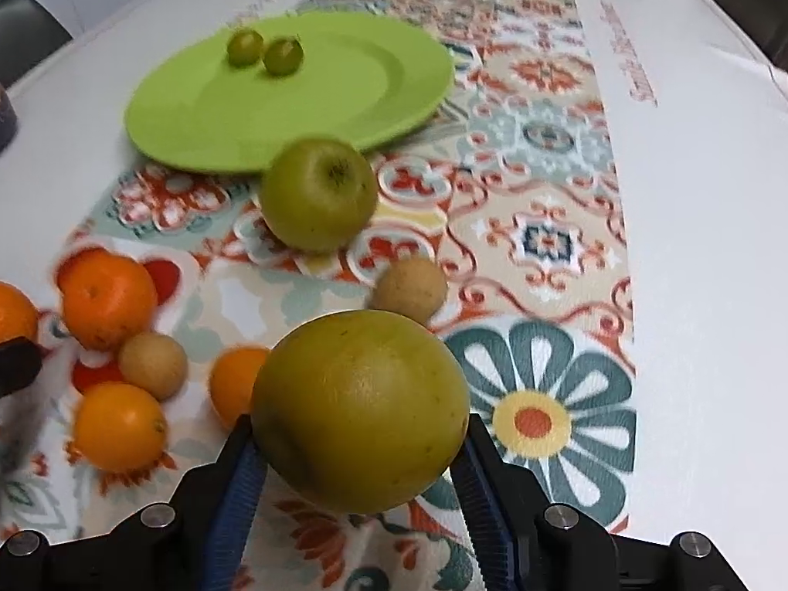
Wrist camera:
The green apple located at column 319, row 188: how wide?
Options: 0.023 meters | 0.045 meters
0.045 meters
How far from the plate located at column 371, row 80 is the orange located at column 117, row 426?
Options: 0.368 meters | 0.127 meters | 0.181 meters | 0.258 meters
0.258 meters
